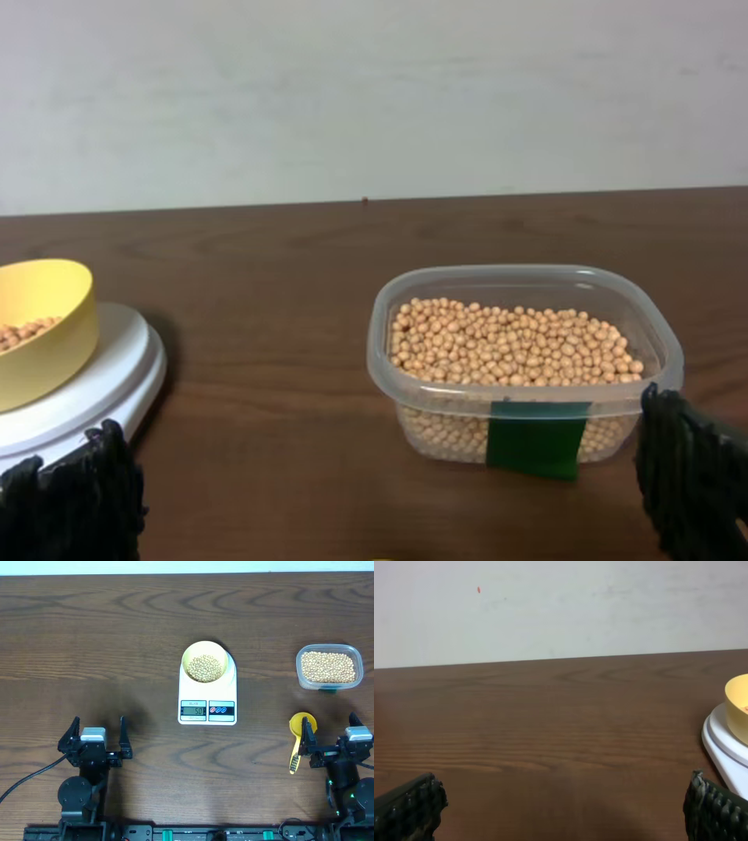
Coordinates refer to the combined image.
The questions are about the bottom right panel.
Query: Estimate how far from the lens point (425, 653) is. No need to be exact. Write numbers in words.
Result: sixty-two centimetres
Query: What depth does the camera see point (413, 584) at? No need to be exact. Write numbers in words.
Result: fifty-four centimetres
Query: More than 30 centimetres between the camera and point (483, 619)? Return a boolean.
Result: true
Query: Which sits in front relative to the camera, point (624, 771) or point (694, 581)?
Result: point (624, 771)
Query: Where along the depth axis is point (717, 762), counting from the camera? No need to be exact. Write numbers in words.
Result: twenty-eight centimetres
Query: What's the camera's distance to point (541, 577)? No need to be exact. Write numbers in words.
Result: fifty-two centimetres
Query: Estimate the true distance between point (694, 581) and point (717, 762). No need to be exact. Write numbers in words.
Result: forty centimetres
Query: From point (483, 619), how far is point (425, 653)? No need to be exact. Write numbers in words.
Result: seventeen centimetres
